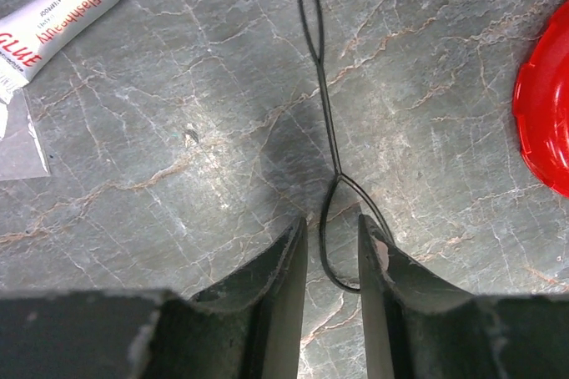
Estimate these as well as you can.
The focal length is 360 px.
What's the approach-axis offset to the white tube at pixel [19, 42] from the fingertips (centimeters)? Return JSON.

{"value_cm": 2.7}

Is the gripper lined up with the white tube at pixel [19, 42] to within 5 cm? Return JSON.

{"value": false}

